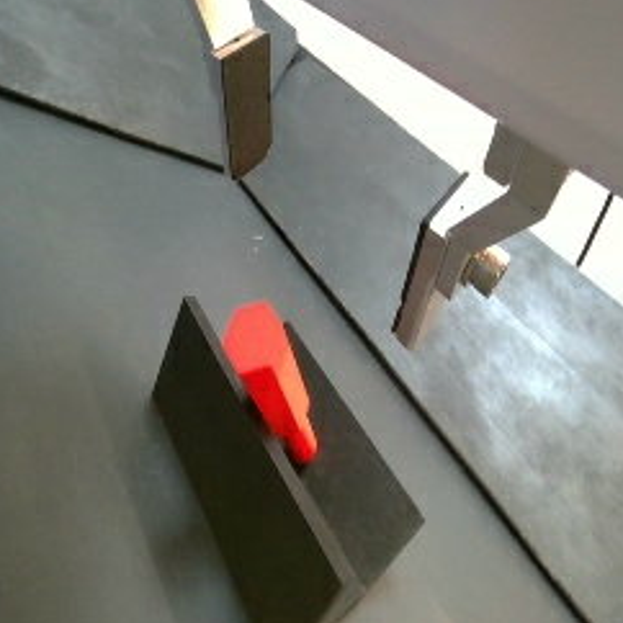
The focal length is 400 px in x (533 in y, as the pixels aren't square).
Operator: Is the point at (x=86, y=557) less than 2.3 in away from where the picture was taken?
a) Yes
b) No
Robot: b) No
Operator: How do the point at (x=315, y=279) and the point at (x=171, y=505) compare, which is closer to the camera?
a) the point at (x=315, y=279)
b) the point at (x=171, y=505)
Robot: b) the point at (x=171, y=505)
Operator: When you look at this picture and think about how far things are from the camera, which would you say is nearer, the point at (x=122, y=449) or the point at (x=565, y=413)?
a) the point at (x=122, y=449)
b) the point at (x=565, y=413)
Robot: a) the point at (x=122, y=449)
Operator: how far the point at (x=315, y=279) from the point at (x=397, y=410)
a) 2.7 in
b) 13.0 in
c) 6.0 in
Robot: c) 6.0 in
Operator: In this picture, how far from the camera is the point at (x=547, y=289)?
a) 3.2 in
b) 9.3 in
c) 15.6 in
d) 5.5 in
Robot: c) 15.6 in
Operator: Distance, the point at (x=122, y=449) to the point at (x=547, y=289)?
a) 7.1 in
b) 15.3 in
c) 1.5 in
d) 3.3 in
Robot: b) 15.3 in
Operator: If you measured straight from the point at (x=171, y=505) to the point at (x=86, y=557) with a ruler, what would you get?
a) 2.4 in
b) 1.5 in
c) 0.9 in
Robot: b) 1.5 in
